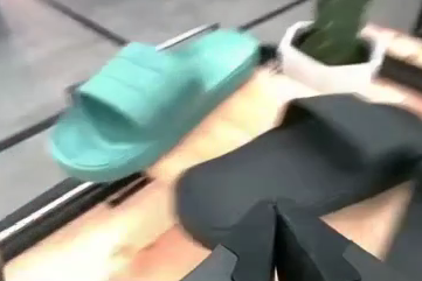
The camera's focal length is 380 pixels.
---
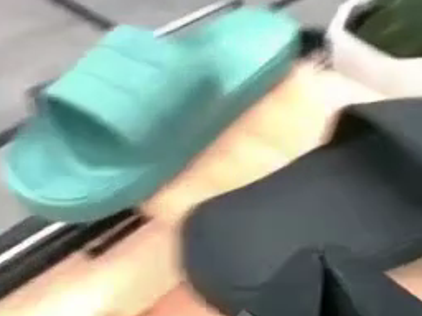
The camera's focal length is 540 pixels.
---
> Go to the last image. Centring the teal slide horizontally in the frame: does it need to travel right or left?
right
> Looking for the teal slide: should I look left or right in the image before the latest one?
left
